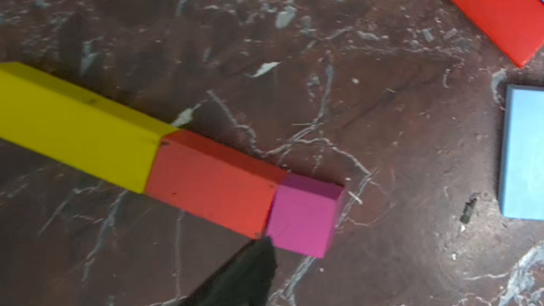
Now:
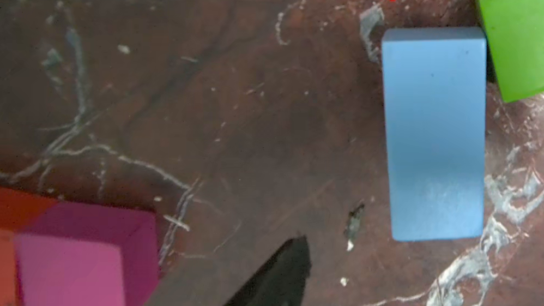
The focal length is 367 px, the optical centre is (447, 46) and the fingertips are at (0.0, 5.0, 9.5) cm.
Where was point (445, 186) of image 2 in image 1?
[539, 183]
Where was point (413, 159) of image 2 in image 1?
[522, 162]
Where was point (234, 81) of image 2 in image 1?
[413, 106]
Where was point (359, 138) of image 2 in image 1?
[480, 151]
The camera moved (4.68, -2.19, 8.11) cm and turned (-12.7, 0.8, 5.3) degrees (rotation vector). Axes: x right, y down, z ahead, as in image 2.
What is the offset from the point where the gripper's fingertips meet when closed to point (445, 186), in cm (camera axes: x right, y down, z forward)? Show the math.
Match in image 1: (539, 183)
Lens distortion: small
Corrected for the turn = (539, 183) rotated by (12.7, -0.8, -5.3) degrees = (537, 88)
Parallax in y = 88 - 186 = -98 px
Pixels from centre = 88 - 46 = 42 px
Depth = (focal length * move down - pixels from centre * move ahead) / parallax = (367 * (-2.19) - 42 * 8.11) / (-98) = (-803.73 - 340.62) / (-98) = -1144.35 / (-98) = 11.7 cm
Right of the camera ≈ -0.1 cm
Down from the camera ≈ 4.2 cm
Offset = (right, down, depth) - fingertips = (-0.1, 4.2, 11.7) - (0.0, 5.0, 9.5) = (-0.1, -0.8, 2.2) cm
Between the fingers? no
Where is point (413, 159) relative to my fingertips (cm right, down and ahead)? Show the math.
Match in image 1: (522, 162)
Lens distortion: small
Corrected for the turn = (522, 162) rotated by (12.7, -0.8, -5.3) degrees = (520, 70)
Parallax in x = 520 - 413 = 107 px
Pixels from centre = 520 - 447 = 73 px
Depth = (focal length * move right - pixels from centre * move ahead) / parallax = (367 * 4.68 - 73 * 8.11) / 107 = (1717.56 - 592.03) / 107 = 1125.53 / 107 = 10.5 cm
Right of the camera ≈ -1.0 cm
Down from the camera ≈ 3.0 cm
Offset = (right, down, depth) - fingertips = (-1.0, 3.0, 10.5) - (0.0, 5.0, 9.5) = (-1.0, -2.0, 1.0) cm
Between the fingers? no
